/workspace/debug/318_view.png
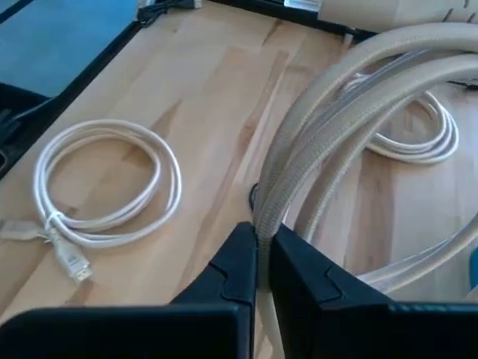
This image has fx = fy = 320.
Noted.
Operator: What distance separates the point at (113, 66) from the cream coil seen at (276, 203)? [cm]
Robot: ~43.2 centimeters
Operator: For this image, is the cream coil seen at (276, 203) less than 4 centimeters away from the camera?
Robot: No
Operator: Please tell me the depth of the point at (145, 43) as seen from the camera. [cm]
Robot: ~48.0 centimeters
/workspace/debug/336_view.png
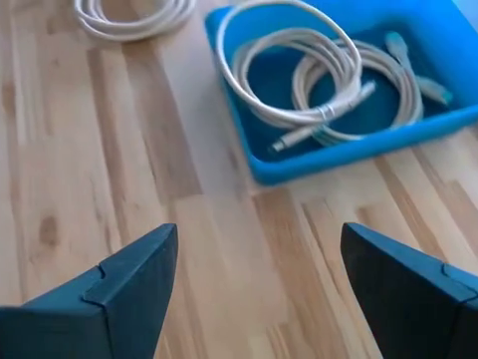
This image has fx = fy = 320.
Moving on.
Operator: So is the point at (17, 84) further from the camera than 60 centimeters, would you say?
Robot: No
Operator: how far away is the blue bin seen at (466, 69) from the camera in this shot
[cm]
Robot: ~33.2 centimeters
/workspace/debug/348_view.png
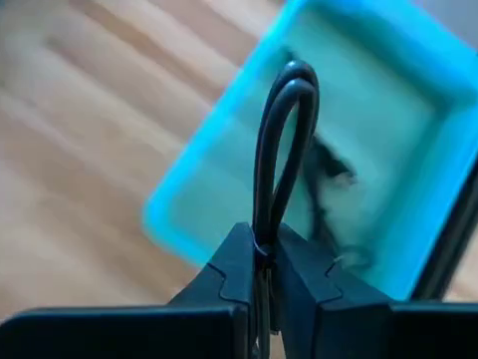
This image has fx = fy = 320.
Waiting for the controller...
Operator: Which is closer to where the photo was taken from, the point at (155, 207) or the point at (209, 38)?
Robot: The point at (155, 207)
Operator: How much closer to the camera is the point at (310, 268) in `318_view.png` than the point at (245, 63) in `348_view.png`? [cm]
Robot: 22.5 centimeters
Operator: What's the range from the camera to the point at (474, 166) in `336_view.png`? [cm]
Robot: ~33.6 centimeters
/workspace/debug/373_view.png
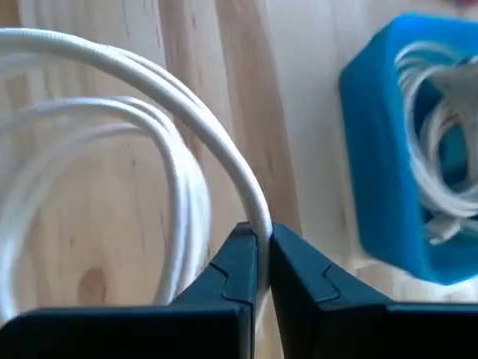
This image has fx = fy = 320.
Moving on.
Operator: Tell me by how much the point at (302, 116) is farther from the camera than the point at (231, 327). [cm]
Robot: ~23.2 centimeters
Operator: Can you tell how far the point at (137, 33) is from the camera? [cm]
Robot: ~22.8 centimeters
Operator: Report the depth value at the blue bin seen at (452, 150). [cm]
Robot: ~31.0 centimeters
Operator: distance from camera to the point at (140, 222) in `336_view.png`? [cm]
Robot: ~31.3 centimeters
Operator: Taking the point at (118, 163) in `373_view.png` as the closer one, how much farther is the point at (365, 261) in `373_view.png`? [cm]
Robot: ~5.9 centimeters
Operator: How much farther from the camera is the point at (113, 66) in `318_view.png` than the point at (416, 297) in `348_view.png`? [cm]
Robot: 17.3 centimeters
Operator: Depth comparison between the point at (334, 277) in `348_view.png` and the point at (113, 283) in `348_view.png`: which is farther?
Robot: The point at (113, 283) in `348_view.png`
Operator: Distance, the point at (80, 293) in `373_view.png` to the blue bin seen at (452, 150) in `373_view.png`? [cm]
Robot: ~33.8 centimeters
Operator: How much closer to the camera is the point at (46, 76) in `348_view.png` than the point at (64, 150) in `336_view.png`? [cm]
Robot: 8.1 centimeters
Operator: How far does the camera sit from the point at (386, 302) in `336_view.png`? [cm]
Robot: ~8.2 centimeters
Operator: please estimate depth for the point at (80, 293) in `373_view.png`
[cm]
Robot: ~19.8 centimeters
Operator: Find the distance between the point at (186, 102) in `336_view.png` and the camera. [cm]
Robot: ~36.8 centimeters
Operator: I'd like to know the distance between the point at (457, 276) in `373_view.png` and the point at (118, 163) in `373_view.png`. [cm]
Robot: ~24.2 centimeters
